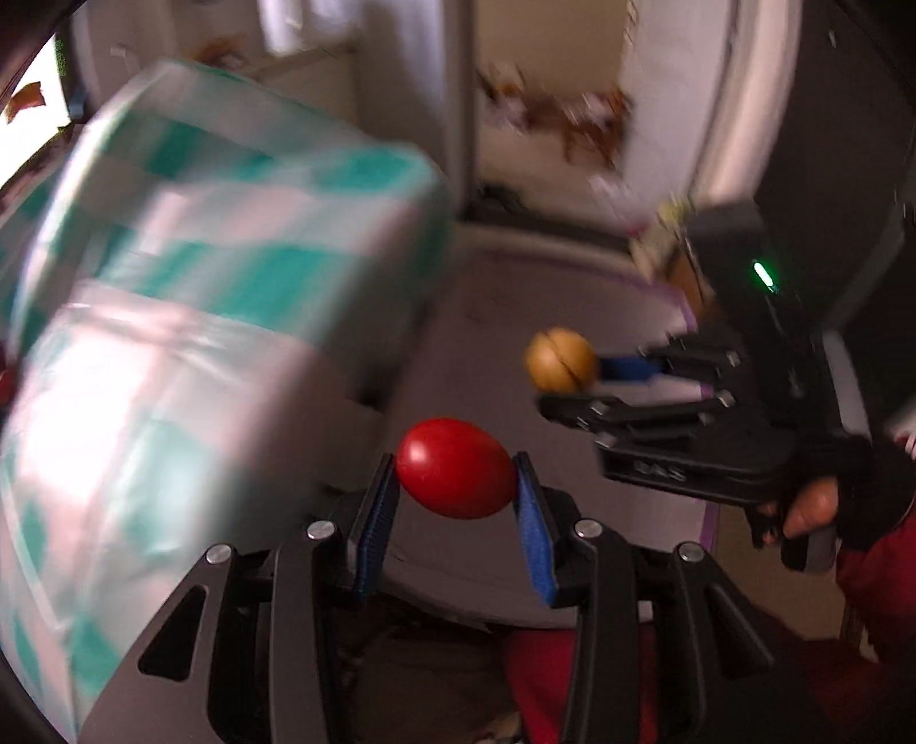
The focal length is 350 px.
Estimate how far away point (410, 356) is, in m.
0.283
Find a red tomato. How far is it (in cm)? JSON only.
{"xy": [450, 463], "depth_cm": 10.1}
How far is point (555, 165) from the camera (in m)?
1.638
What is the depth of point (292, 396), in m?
0.125
